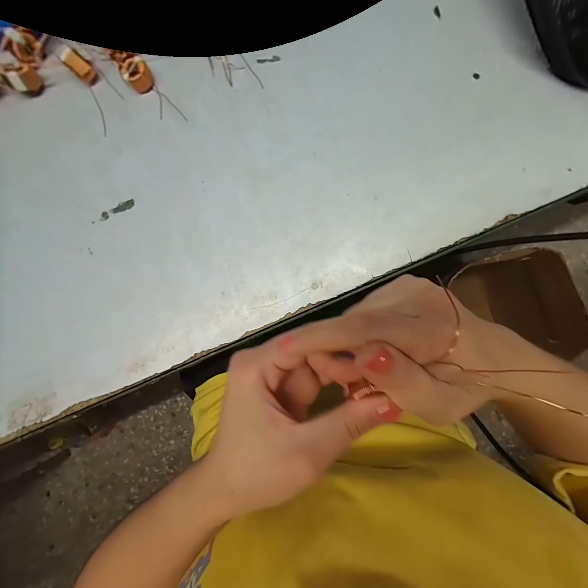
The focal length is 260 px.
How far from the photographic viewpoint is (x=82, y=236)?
9.00 inches

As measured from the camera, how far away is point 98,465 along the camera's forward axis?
0.893 meters

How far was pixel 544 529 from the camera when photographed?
14.7 centimetres

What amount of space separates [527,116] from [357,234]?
7.13 inches

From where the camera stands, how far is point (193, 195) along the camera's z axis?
23.1 centimetres

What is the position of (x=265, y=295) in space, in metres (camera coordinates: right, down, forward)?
(-0.024, 0.002, 0.221)

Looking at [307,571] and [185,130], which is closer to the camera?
[307,571]

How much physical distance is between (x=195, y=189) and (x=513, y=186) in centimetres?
27.4

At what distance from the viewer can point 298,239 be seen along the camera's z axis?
22.6cm

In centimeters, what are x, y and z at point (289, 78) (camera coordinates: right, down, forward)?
(-0.4, -19.6, 23.5)

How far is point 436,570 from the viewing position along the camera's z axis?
0.141 metres

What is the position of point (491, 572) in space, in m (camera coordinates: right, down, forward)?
(0.104, 0.146, 0.137)

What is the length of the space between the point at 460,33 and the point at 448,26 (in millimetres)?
12

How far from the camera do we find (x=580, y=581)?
5.06 inches

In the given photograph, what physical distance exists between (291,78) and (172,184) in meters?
0.145

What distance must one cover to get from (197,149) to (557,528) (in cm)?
36.4

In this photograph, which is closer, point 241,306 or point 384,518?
point 384,518

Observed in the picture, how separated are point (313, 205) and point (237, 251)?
0.078 m

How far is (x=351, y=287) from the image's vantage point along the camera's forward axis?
21.9 cm

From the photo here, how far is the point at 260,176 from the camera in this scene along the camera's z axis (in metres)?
0.228

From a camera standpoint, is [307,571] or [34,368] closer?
[307,571]
